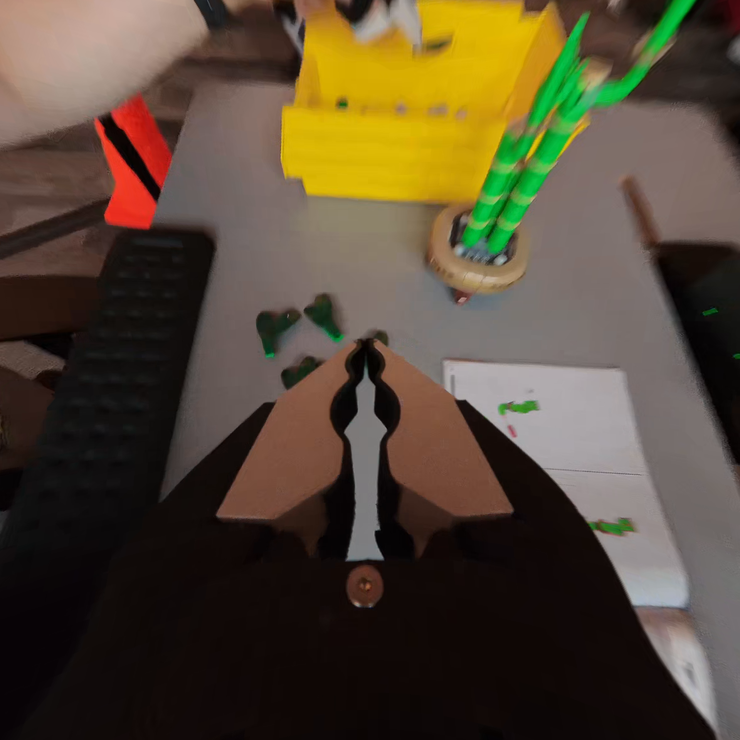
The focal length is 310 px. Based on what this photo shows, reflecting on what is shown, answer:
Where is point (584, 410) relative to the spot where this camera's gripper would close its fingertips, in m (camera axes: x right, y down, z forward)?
(0.203, 0.051, 0.139)

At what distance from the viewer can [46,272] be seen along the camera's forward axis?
1136 mm

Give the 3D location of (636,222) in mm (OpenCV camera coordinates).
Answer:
(327, -181, 381)

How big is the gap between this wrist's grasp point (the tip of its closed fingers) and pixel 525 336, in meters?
0.233

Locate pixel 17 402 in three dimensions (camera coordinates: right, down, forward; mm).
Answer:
(-344, 32, 303)

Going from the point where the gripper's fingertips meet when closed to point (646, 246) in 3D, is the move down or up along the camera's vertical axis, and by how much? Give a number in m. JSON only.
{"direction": "up", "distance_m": 0.133}

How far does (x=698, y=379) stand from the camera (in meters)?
0.312

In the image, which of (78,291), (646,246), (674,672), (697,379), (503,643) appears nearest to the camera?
(503,643)

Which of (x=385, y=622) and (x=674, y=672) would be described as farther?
(x=674, y=672)

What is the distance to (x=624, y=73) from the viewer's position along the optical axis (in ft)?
5.656

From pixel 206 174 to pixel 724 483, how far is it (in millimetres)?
627

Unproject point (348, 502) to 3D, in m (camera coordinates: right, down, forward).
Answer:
(-0.018, 0.109, 0.255)

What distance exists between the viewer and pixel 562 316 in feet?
1.080

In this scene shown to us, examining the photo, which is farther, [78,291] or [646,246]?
[78,291]

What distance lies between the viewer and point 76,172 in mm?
1311

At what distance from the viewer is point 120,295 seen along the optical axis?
0.972ft

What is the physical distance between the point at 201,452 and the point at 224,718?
0.264 meters

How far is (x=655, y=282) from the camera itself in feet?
1.147

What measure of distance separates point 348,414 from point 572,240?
397mm

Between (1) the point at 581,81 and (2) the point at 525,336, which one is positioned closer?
(1) the point at 581,81

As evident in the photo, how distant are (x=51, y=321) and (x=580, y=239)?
2.195 feet

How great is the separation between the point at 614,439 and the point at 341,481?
0.314 m

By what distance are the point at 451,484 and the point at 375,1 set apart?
0.443 meters

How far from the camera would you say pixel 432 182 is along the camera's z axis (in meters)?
0.351

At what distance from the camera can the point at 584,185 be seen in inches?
15.80

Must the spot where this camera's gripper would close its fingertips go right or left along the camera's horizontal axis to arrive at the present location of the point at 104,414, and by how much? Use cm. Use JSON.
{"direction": "left", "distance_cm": 21.8}

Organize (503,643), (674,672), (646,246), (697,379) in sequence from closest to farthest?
(503,643) → (674,672) → (697,379) → (646,246)
